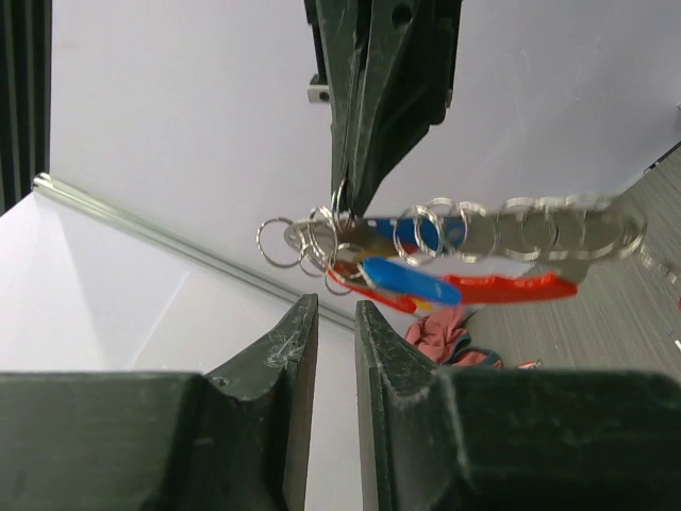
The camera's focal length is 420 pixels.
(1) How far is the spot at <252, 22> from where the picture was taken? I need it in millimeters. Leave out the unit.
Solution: 622
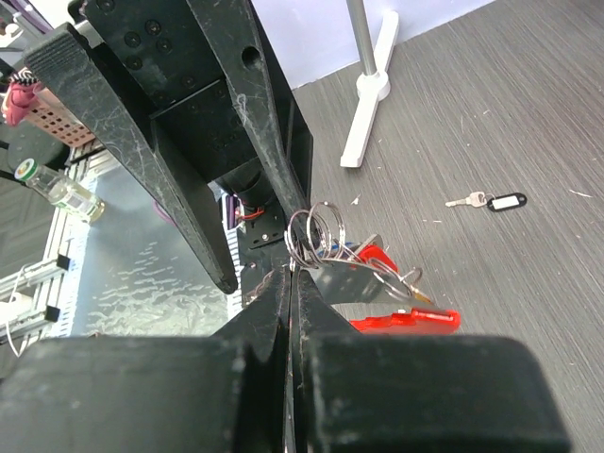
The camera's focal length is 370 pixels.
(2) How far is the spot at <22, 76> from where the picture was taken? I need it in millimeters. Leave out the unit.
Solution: 798
